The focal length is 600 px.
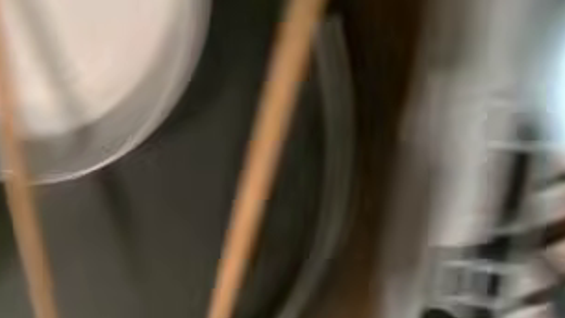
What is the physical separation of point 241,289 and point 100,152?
93mm

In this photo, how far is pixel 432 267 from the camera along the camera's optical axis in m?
0.170

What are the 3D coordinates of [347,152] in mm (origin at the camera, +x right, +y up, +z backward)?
(25, 3, -248)

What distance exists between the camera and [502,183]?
25.0 cm

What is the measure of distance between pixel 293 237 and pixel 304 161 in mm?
37

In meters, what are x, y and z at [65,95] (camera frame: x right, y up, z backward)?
(-0.103, 0.030, -0.274)

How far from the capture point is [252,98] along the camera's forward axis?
26.0 centimetres

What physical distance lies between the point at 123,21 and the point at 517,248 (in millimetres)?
188

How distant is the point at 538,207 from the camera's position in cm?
25.1

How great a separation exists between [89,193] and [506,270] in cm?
19.0

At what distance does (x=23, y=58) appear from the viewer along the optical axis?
271mm

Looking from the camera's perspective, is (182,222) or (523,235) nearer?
(523,235)

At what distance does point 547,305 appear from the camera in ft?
0.854

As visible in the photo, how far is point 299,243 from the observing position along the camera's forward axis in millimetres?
274

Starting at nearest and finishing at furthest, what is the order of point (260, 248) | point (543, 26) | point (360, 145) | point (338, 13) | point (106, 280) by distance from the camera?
1. point (543, 26)
2. point (338, 13)
3. point (360, 145)
4. point (260, 248)
5. point (106, 280)

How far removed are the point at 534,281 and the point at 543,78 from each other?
139mm

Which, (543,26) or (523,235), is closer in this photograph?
(543,26)

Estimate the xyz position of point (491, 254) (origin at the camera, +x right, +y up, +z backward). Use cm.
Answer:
(8.2, -3.8, -26.1)

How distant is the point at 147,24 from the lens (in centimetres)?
25.4

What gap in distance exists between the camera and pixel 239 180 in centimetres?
27.5

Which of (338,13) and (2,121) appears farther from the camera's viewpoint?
(2,121)

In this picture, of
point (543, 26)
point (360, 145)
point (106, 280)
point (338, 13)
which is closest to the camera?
point (543, 26)

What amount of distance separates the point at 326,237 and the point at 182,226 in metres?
0.073
